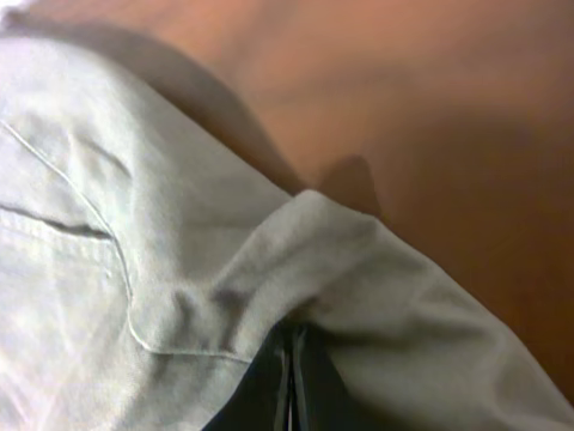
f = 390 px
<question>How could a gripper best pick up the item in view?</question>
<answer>Pinch a raised fold and lift gently</answer>
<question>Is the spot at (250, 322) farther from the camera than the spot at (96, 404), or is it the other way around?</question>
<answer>the spot at (96, 404)</answer>
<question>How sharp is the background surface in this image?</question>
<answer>Blurry and out of focus</answer>
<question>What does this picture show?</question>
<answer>A close-up of a crumpled, light grey-beige piece of fabric with visible seams lying on a brown surface, with dark gripper tips at the bottom edge.</answer>
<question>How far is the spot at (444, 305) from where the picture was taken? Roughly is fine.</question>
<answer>approximately 0.08 meters</answer>
